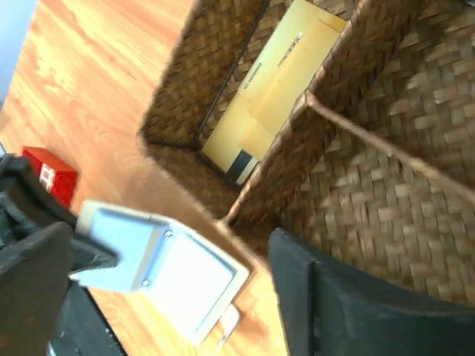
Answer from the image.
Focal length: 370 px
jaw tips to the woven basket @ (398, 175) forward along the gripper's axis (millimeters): 78
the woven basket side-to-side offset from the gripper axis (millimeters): 147 right
